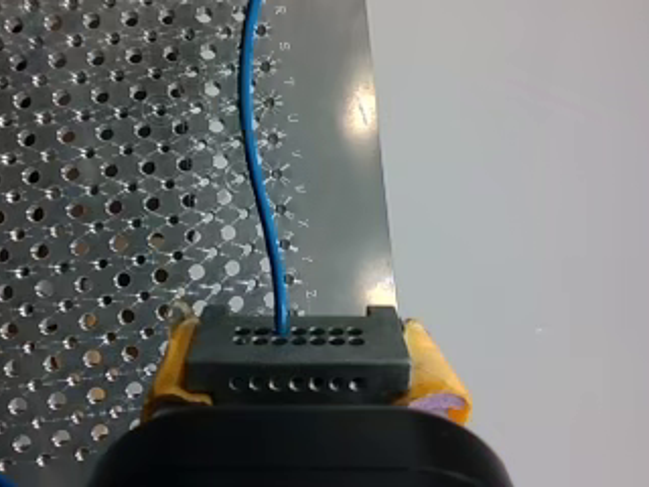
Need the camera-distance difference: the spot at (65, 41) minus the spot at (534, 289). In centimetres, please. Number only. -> -6.4
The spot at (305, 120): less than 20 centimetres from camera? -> no
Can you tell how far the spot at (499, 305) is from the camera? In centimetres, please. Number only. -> 38.2
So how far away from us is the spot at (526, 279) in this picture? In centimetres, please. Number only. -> 38.6
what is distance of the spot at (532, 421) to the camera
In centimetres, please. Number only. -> 38.5
